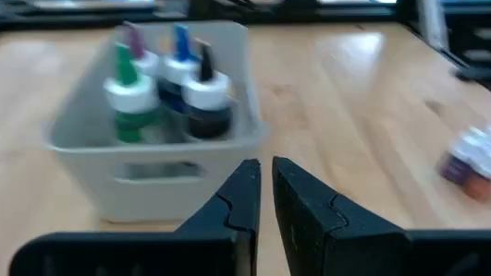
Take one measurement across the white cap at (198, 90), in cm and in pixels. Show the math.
Real span ≈ 2.8 cm
Edges: (183, 90), (227, 90)
Apparent span = 227 − 183 = 44 px
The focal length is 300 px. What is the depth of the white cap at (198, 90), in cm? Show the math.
Depth = focal length × real span ÷ apparent span = 300 × 2.8 ÷ 44 = 19.1 cm
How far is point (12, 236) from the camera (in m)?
0.213
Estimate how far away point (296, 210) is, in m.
0.078
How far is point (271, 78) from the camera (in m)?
0.386
